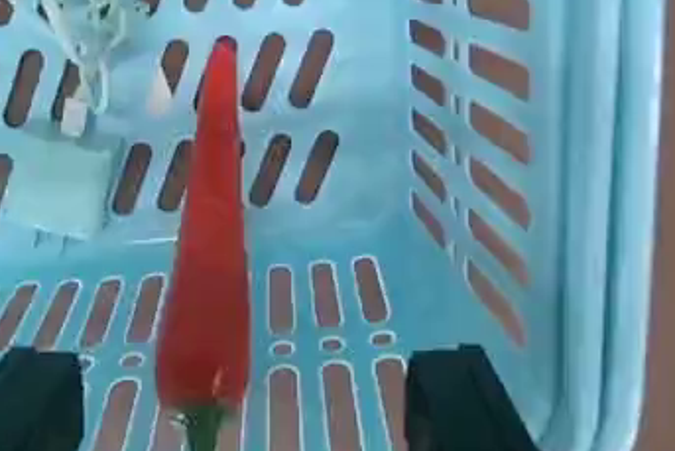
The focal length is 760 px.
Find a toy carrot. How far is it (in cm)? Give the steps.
Location: (207, 253)
Opposite edges: (161, 320), (249, 312)
Apparent size = √((249 − 161)² + (320 − 312)²) = 88 px
Actual size ≈ 3.0 cm
Distance = focal length × actual size / apparent size = 760 × 3.0 / 88 = 25.9 cm
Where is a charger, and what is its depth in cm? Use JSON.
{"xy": [63, 192], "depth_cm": 33.7}
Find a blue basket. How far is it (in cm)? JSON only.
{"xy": [609, 36], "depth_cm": 17.4}
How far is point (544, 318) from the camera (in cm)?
21.1
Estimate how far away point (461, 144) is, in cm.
27.2
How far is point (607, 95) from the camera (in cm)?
17.8
